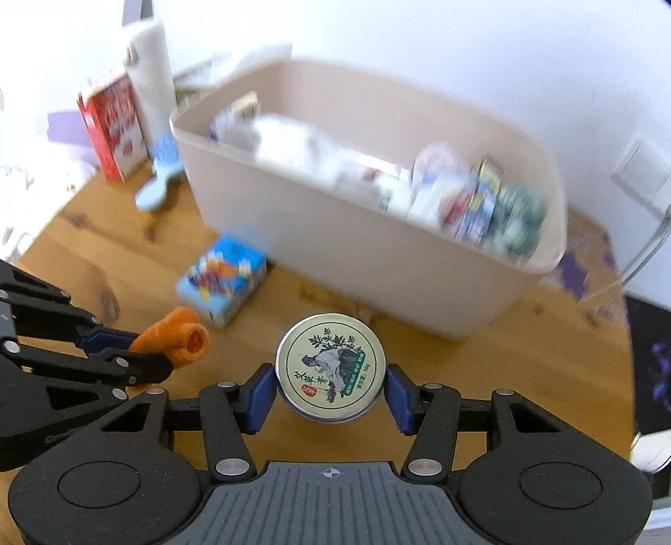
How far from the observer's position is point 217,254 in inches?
10.17

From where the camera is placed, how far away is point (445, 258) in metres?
0.175

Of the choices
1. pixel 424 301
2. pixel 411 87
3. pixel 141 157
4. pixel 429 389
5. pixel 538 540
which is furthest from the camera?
pixel 141 157

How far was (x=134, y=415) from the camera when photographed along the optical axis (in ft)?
0.236

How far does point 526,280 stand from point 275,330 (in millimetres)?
181

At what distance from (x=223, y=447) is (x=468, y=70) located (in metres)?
0.456

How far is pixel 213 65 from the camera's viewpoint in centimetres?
32.3

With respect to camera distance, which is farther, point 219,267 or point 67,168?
point 67,168

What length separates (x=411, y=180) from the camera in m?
0.281

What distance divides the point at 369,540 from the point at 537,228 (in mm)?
252

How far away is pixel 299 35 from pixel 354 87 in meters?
0.172

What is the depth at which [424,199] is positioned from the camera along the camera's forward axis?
24.7cm

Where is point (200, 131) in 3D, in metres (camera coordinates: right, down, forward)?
(-0.114, -0.123, 0.246)

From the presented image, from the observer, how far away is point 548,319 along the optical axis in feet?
0.923

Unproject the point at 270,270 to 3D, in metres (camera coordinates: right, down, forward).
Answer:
(-0.056, -0.002, 0.279)

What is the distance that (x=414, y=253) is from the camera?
0.183m

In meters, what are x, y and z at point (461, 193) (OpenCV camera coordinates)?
(0.103, -0.065, 0.248)

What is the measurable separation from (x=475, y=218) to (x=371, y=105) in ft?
0.571

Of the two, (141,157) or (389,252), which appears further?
(141,157)

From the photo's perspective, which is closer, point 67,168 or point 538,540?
point 538,540

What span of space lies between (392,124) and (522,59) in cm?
20.6

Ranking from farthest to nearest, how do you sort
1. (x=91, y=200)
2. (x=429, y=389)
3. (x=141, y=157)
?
(x=141, y=157)
(x=91, y=200)
(x=429, y=389)

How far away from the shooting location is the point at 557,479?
43 mm
